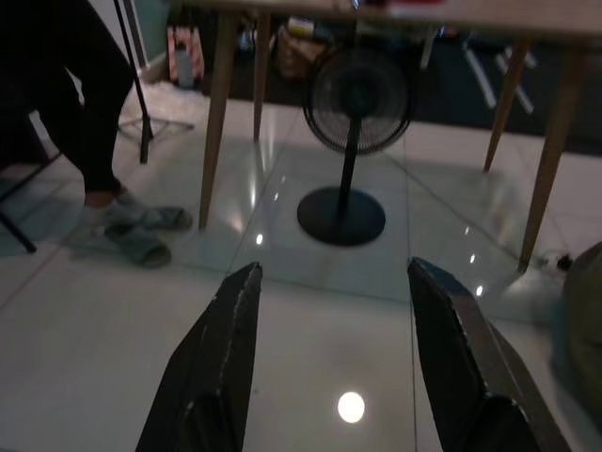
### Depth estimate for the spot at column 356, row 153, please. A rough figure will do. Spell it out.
one hundred nine centimetres

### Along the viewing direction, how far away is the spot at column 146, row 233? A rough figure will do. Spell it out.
one hundred fourteen centimetres

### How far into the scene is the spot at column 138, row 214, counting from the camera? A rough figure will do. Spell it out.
one hundred seventeen centimetres

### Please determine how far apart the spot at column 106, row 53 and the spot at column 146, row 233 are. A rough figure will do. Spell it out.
forty-nine centimetres

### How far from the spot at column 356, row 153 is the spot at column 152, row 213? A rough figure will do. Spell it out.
sixty-five centimetres

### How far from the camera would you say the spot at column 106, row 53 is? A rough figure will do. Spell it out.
ninety-nine centimetres

